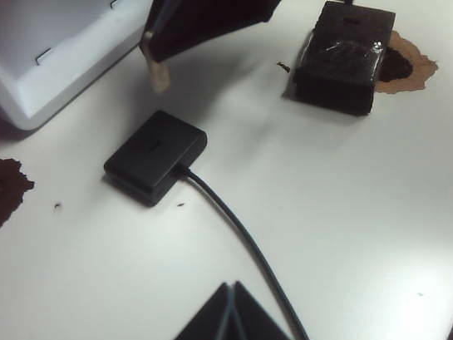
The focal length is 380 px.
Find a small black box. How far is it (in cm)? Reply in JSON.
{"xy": [338, 68], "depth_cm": 31.8}
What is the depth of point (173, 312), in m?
0.263
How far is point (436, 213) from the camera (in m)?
0.283
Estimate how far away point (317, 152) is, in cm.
31.8
